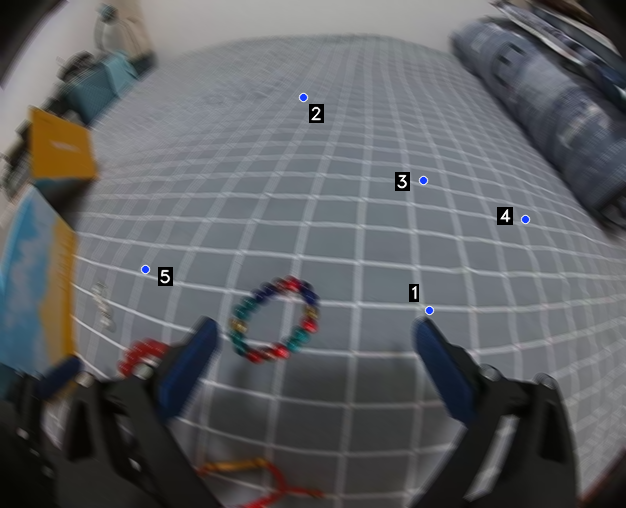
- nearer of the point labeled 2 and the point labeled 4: the point labeled 4
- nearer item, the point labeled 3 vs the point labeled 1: the point labeled 1
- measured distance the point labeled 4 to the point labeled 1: 202 millimeters
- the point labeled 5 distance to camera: 193 millimeters
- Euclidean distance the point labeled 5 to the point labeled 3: 319 millimeters
